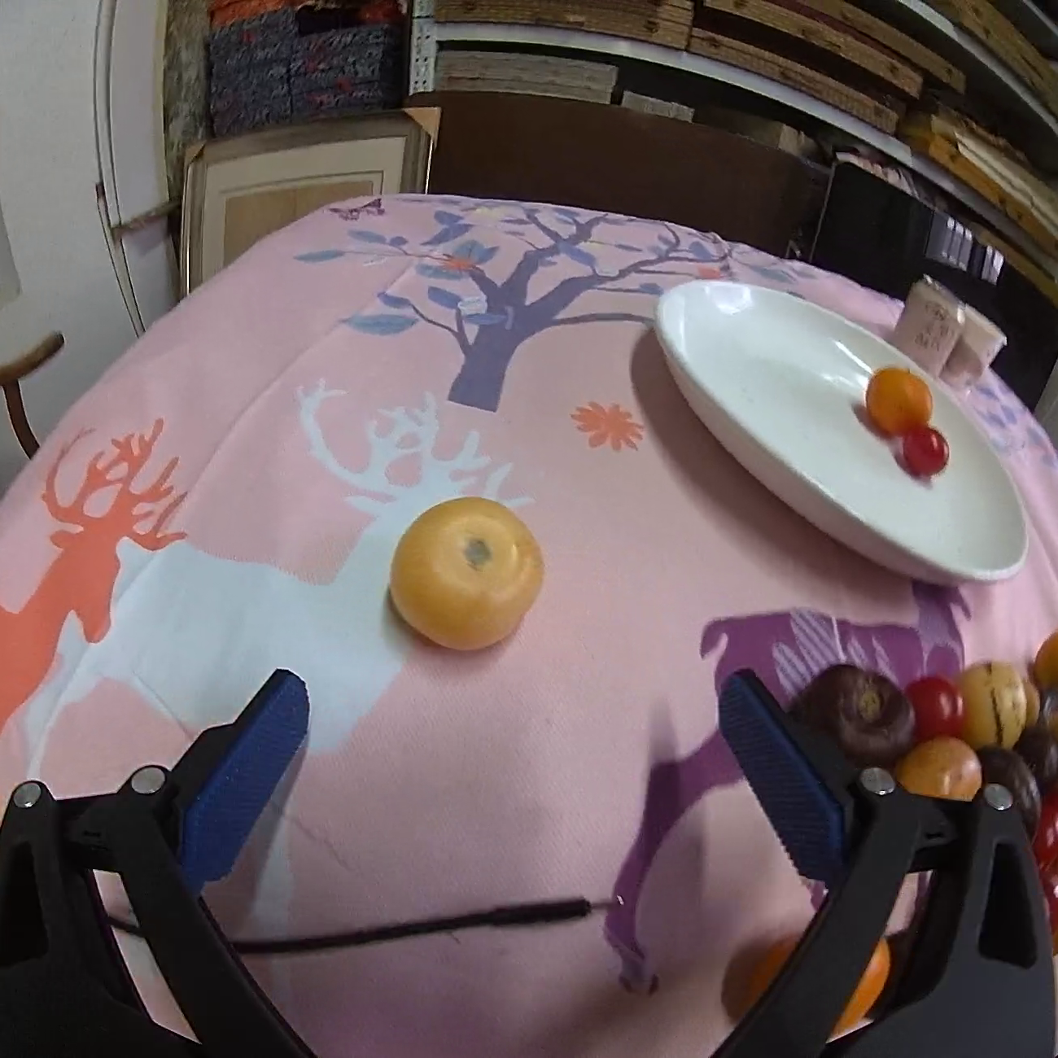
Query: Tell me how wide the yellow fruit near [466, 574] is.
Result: around 4.0 centimetres
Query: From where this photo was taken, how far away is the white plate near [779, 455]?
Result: around 15.9 centimetres
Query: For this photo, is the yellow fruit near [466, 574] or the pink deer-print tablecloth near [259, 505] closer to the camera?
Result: the yellow fruit
